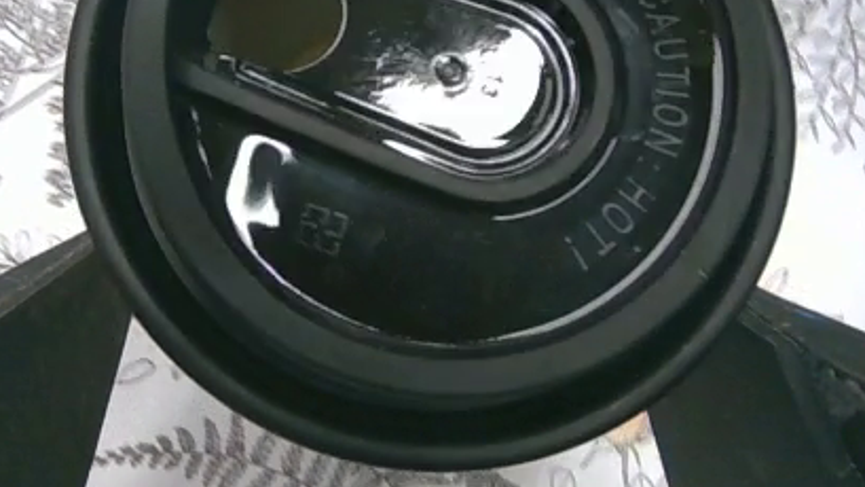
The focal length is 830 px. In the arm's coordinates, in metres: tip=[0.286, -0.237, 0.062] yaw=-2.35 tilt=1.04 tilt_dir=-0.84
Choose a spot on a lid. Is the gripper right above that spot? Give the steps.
Lid: at (447, 66)
Where the gripper would land: (377, 247)
Error right in the image ~ 0.004 m
Error up in the image ~ 0.020 m
Image right, in the arm's axes = (cos(yaw), sin(yaw)) = (cos(-2.35), sin(-2.35)) = (-0.703, -0.711)
Image up, in the arm's axes = (-sin(yaw), cos(yaw)) = (0.711, -0.703)
Move = error right * image right + error up * image up = 0.004 * (-0.703, -0.711) + 0.020 * (0.711, -0.703) = (0.011, -0.017) m
Goal = tip + move = (0.286, -0.237) + (0.011, -0.017) = (0.297, -0.254) m
Length of the move = sqrt(0.011**2 + (-0.017)**2) = 0.02025 m
Lined up (within 0.02 m)? 0.02025 >= 0.02, so no
